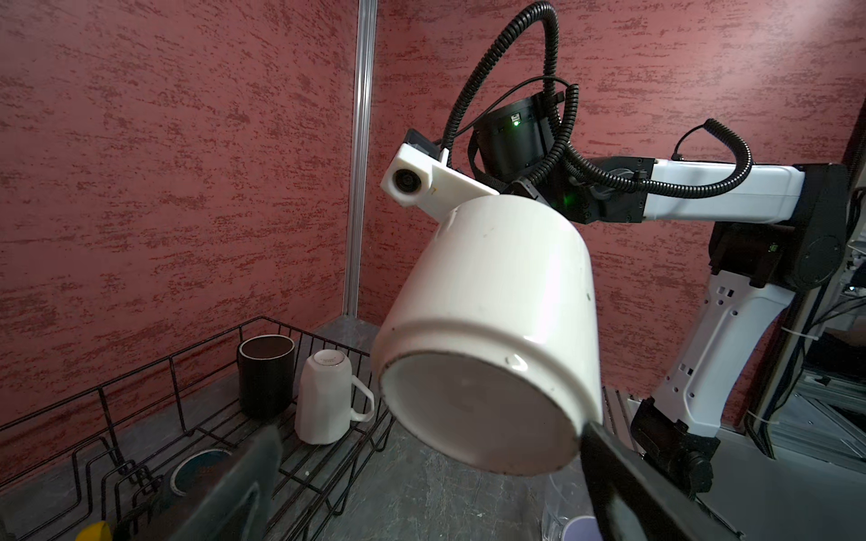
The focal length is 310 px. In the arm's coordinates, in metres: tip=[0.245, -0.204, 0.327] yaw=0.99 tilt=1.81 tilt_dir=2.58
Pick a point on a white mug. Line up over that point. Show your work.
White mug: pixel (326, 414)
Going straight down, the gripper lands at: (427, 444)
Error right in the image ≈ -0.119 m
Error up in the image ≈ 0.307 m
Image right, in the arm's axes = (cos(yaw), sin(yaw)) = (cos(0.99), sin(0.99)) = (0.549, 0.836)
Image up, in the arm's axes = (-sin(yaw), cos(yaw)) = (-0.836, 0.549)
Move = error right × image right + error up × image up = -0.119 × (0.549, 0.836) + 0.307 × (-0.836, 0.549) = (-0.322, 0.069) m
New position = tip + move = (0.245, -0.204) + (-0.322, 0.069) = (-0.077, -0.135) m
Length of the move = √((-0.322)² + 0.069²) = 0.329 m
Lined up already (within 0.02 m)? 0.329 ≥ 0.02, so no
